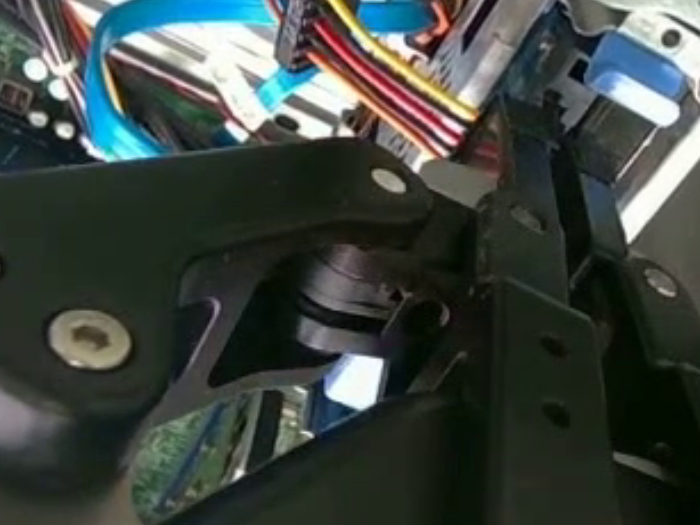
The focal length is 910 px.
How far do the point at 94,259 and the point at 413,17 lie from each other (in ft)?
0.453

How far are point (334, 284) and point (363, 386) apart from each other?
3.44 inches

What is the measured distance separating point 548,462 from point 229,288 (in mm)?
39

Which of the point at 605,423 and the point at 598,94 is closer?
the point at 605,423

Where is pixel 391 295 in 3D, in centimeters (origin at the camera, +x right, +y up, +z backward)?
(0.5, -0.4, -11.4)

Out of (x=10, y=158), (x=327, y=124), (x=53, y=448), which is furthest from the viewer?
(x=10, y=158)

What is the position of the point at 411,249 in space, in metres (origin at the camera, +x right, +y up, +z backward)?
(0.008, 0.002, -0.115)

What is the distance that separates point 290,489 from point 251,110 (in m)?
0.199

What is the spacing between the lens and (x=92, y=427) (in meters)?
0.072

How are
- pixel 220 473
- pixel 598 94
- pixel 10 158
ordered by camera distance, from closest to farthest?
pixel 598 94 → pixel 10 158 → pixel 220 473

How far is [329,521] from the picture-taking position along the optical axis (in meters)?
0.074

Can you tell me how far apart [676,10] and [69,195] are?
9.2 cm

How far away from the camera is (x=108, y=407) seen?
2.85 inches

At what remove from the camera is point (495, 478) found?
2.89 inches

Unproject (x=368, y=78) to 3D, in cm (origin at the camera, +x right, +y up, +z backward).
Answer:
(0.3, 3.2, -15.9)

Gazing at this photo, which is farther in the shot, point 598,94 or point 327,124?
point 327,124

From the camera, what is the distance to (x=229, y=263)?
0.095m

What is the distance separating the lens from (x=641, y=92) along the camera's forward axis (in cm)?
14.5

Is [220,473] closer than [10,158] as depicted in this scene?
No

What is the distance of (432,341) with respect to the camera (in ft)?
0.385

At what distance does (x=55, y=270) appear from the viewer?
81mm

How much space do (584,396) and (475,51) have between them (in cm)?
10.2

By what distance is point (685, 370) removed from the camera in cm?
10.2
